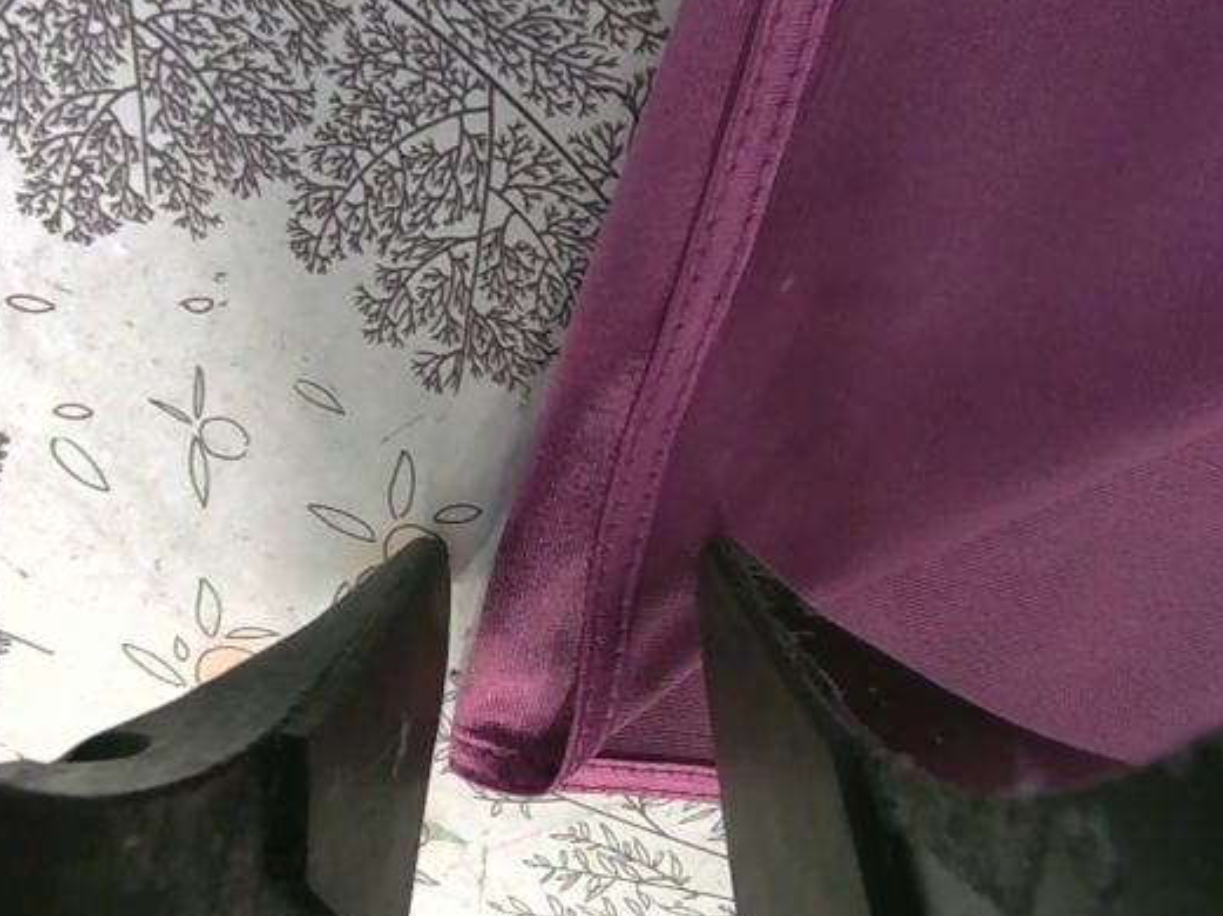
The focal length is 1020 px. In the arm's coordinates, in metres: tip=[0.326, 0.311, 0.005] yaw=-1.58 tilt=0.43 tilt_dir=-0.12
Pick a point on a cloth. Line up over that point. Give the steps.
Cloth: at (1069, 329)
Spot straight below the gripper: (572, 561)
Gap right in the image ≈ 0.067 m
Gap up in the image ≈ 0.035 m
Image right, in the arm's axes = (cos(yaw), sin(yaw)) = (cos(-1.58), sin(-1.58)) = (-0.009, -1.000)
Image up, in the arm's axes = (-sin(yaw), cos(yaw)) = (1.000, -0.009)
Move = gap right × image right + gap up × image up = 0.067 × (-0.009, -1.000) + 0.035 × (1.000, -0.009) = (0.034, -0.067) m
New position = tip + move = (0.326, 0.311) + (0.034, -0.067) = (0.360, 0.244) m
Distance to move = √(0.034² + (-0.067)²) = 0.075 m
Already lined up (within 0.02 m)? 0.075 ≥ 0.02, so no
